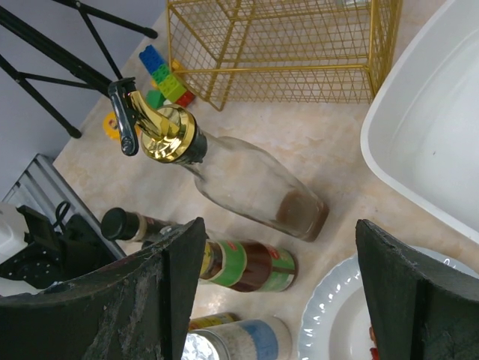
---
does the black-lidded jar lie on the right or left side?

Left.

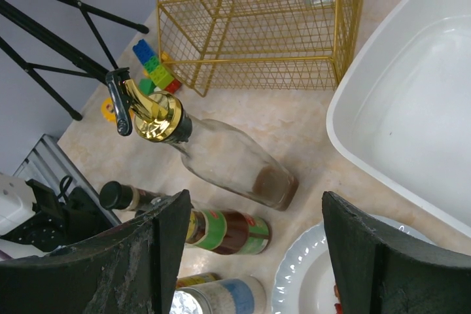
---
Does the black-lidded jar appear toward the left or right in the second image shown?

Left.

